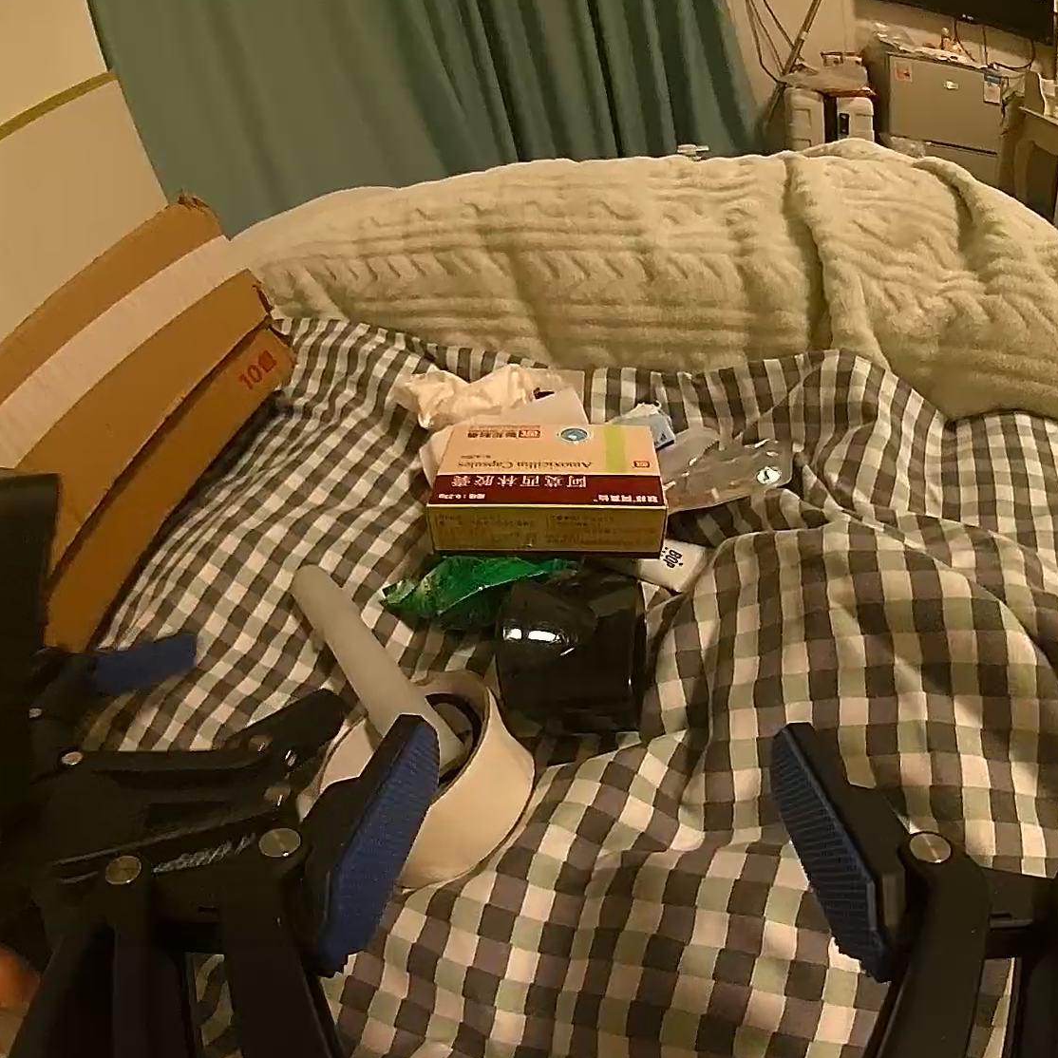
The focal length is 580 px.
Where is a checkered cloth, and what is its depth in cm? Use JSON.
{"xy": [635, 989], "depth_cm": 12.0}
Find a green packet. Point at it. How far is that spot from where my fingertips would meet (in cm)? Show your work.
Where the fingertips would meet: pixel (609, 733), depth ≈ 12.9 cm
Green packet: pixel (456, 594), depth ≈ 24.3 cm
Forward = object depth - fingertip depth = 24.3 - 12.9 = 11.4 cm
Right of the fingertips ≈ -6.4 cm
Down from the fingertips ≈ -2.7 cm
Distance = √(forward² + right² + down²) = √(11.4² + (-6.4)² + (-2.7)²) = 13.3 cm
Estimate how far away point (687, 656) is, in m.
0.213
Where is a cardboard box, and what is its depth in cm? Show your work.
Position in the image: (509, 487)
Edge pixels: (432, 490), (662, 490)
Apparent size = 662 - 432 = 230 px
Real size ≈ 10.1 cm
Distance from the camera = focal length × real size / apparent size = 580 × 10.1 / 230 = 25.5 cm
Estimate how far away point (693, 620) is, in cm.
21.7
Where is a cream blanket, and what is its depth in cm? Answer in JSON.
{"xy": [857, 247], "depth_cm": 28.5}
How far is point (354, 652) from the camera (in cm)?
22.3
